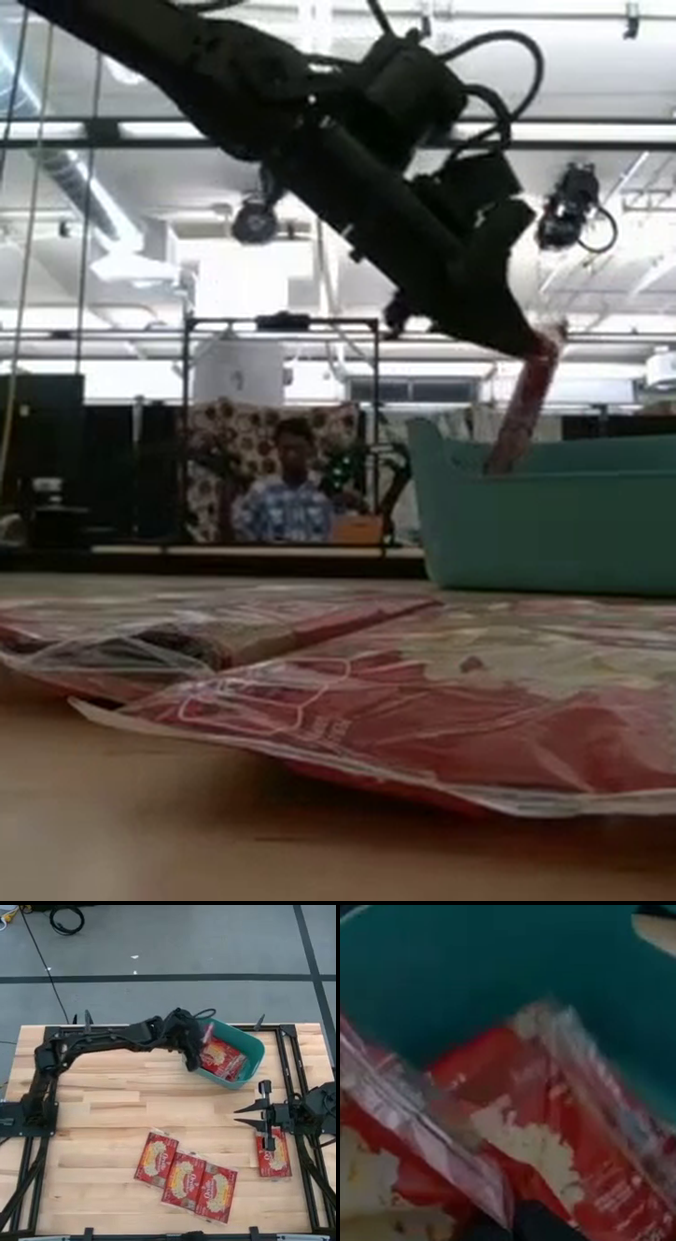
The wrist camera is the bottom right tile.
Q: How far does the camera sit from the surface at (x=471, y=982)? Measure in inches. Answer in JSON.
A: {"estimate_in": 11.5}
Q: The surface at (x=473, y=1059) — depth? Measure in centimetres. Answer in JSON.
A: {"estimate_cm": 23.8}
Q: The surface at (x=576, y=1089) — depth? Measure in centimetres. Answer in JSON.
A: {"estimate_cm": 22.5}
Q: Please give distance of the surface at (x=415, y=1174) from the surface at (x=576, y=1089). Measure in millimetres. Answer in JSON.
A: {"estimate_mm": 130}
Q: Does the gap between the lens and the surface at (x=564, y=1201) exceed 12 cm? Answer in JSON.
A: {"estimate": true}
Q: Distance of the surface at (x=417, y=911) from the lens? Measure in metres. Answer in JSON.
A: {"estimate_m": 0.248}
